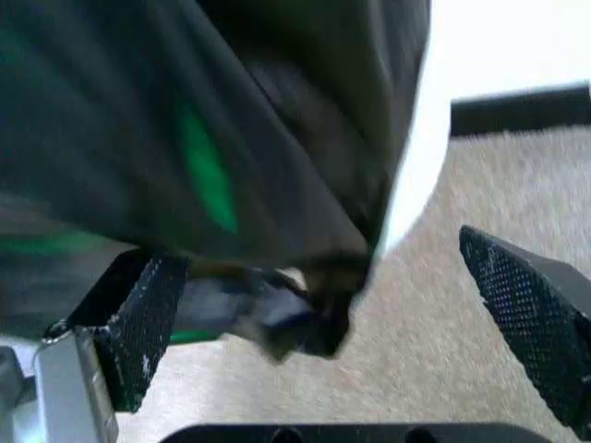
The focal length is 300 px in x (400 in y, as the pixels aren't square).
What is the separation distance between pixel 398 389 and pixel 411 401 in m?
0.02

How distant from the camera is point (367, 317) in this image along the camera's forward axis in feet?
1.26

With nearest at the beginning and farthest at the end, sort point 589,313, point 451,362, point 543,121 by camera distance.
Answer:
point 589,313 → point 451,362 → point 543,121

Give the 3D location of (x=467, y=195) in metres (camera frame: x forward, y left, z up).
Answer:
(0.426, -0.251, 0.031)

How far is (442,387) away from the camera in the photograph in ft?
1.03

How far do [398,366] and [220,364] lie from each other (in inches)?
9.31

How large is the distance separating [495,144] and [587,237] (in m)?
0.15

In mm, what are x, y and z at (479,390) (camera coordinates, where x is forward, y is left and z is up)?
(301, -190, -127)

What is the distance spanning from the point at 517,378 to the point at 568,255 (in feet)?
0.44

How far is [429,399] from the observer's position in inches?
12.26

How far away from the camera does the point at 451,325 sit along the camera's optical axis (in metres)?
0.34

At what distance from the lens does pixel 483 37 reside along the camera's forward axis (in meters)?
0.39

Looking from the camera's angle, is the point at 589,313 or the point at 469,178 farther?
the point at 469,178

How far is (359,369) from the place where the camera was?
350mm

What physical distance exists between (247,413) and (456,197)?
0.36 m

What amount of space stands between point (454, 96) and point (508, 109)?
0.247 ft

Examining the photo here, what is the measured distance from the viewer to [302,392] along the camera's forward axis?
1.165ft

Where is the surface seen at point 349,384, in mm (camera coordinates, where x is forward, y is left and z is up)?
(345, -65, -138)

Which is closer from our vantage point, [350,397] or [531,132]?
[350,397]

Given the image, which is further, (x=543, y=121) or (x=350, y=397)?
(x=543, y=121)

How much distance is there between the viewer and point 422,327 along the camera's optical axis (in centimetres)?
35.2

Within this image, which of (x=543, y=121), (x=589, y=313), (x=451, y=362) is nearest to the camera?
(x=589, y=313)

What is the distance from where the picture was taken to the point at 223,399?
1.273 feet
